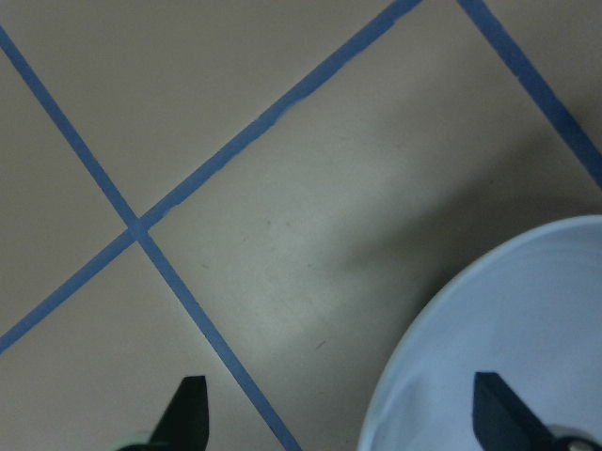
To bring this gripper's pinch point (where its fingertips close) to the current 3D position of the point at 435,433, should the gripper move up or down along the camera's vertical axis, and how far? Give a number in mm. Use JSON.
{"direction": "down", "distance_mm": 58}

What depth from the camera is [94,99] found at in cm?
28.2

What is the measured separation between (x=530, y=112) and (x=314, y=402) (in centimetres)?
20.7

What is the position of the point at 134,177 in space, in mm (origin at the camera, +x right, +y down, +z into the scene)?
(-110, -31, 281)

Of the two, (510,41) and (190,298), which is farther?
(190,298)

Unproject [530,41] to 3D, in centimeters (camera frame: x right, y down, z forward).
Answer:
(11.6, -9.4, 22.3)

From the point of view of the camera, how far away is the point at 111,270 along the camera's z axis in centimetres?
29.3

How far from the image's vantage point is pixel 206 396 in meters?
0.134

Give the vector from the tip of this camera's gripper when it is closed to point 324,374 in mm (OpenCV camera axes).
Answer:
(0, 33, 106)

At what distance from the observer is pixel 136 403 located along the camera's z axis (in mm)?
300

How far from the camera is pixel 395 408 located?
9.24 inches

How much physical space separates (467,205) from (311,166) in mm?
90

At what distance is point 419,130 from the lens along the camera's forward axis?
238 mm

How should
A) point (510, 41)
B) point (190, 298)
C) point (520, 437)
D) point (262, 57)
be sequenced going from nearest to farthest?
1. point (520, 437)
2. point (510, 41)
3. point (262, 57)
4. point (190, 298)

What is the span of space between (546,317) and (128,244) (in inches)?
9.99

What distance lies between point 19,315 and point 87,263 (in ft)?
0.240

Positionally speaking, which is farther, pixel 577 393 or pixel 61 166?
pixel 61 166

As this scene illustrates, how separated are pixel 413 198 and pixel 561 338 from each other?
107mm

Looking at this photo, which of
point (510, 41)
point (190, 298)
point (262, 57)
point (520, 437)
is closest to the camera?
point (520, 437)

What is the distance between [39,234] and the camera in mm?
303

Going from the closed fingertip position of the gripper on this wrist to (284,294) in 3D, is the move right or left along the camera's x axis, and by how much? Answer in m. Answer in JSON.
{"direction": "left", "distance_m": 0.024}

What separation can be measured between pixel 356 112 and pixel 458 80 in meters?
0.056

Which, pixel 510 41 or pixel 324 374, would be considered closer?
pixel 510 41

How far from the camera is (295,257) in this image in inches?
10.33

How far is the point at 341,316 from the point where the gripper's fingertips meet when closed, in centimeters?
10.0

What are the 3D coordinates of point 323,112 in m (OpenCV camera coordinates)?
(0.010, -0.065, 0.249)

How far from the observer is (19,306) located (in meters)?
0.313
